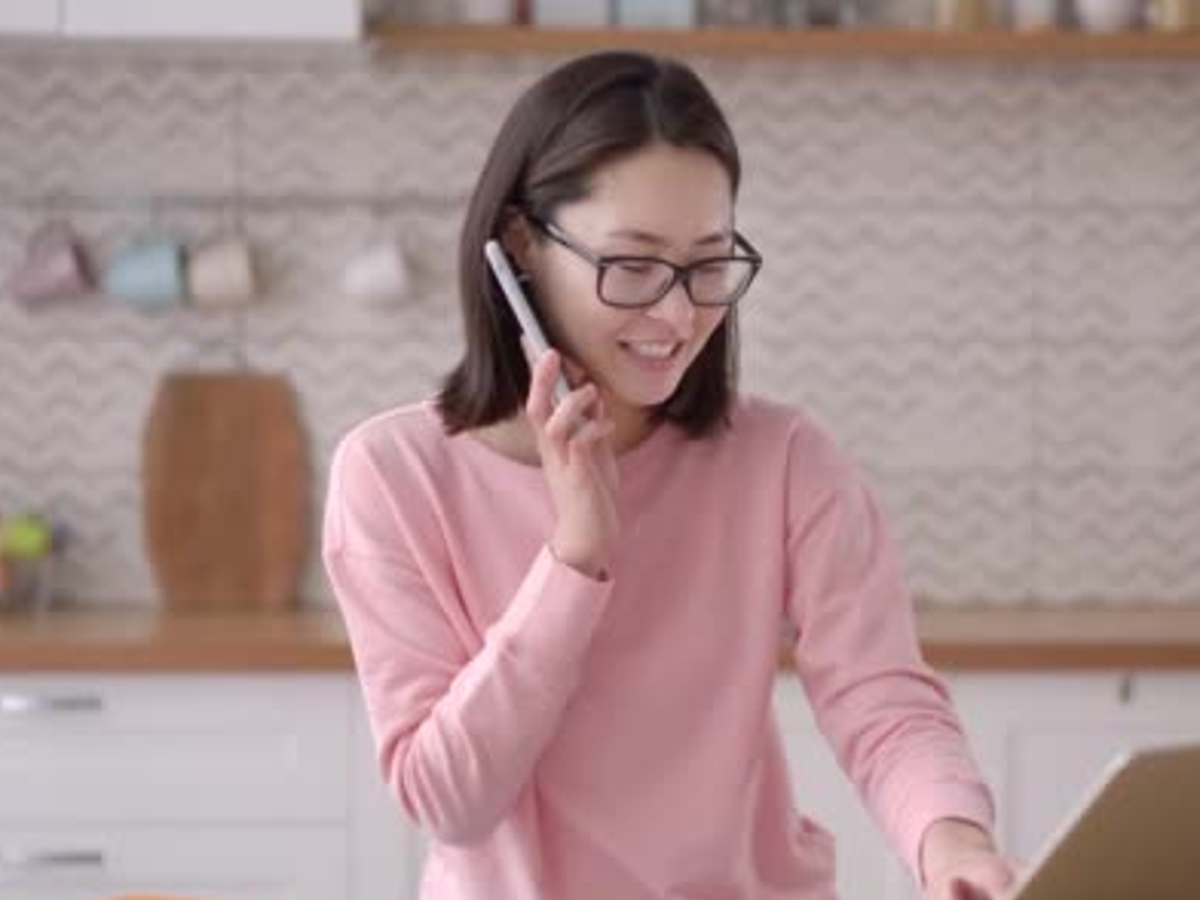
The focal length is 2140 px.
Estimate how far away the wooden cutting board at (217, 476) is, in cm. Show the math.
Opposite edges: (226, 371), (226, 611)
Actual span ≈ 39.2 cm
Span in pixels = 611 − 371 = 240 px
Distance from the camera = focal length × actual span ÷ span in pixels = 2140 × 39.2 ÷ 240 = 349.5 cm
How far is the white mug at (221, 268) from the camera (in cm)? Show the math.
Opposite edges: (186, 273), (256, 273)
Actual span ≈ 11.2 cm
Span in pixels = 256 − 186 = 70 px
Distance from the camera = focal length × actual span ÷ span in pixels = 2140 × 11.2 ÷ 70 = 342.4 cm
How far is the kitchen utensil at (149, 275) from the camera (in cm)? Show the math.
Opposite edges: (101, 275), (185, 275)
Actual span ≈ 13.3 cm
Span in pixels = 185 − 101 = 84 px
Distance from the camera = focal length × actual span ÷ span in pixels = 2140 × 13.3 ÷ 84 = 338.8 cm
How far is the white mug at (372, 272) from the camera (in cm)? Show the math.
Opposite edges: (339, 278), (413, 278)
Actual span ≈ 11.8 cm
Span in pixels = 413 − 339 = 74 px
Distance from the camera = focal length × actual span ÷ span in pixels = 2140 × 11.8 ÷ 74 = 341.2 cm
